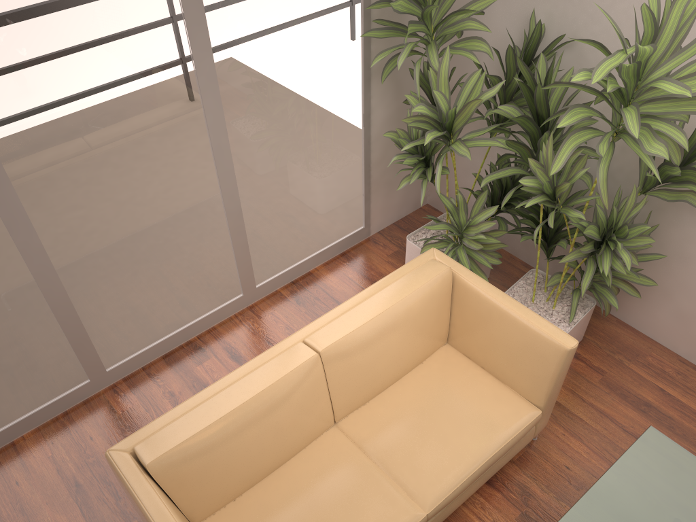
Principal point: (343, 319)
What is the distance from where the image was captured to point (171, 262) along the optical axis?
128 inches

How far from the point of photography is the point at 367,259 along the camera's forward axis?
4.16 m

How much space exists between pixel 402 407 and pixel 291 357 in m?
0.63

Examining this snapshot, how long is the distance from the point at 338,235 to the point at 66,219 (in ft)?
6.01

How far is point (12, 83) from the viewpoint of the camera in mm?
2280

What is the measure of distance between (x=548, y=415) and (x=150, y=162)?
225 cm

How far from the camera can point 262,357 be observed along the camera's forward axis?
2.53 metres

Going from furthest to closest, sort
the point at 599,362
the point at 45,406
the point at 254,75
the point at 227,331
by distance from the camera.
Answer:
1. the point at 227,331
2. the point at 599,362
3. the point at 45,406
4. the point at 254,75

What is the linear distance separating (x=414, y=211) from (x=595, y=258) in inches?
63.7

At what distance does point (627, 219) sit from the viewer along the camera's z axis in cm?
263

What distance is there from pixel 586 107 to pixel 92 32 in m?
1.95

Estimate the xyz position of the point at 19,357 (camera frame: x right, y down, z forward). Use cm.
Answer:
(-160, 19, 296)

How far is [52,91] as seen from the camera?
2.39m

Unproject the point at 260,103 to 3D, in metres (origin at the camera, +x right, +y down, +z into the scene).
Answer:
(-0.42, -1.10, 3.07)

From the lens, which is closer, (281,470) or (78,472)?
(281,470)

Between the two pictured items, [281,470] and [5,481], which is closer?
[281,470]

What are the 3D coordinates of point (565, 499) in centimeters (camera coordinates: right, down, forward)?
(107, 87, 290)

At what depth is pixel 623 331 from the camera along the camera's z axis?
3631 mm

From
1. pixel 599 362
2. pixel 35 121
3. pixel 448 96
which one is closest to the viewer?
pixel 35 121

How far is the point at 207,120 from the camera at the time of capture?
2915mm

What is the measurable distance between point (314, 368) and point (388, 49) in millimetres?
1652

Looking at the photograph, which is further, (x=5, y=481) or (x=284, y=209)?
(x=284, y=209)

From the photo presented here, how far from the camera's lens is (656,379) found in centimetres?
337
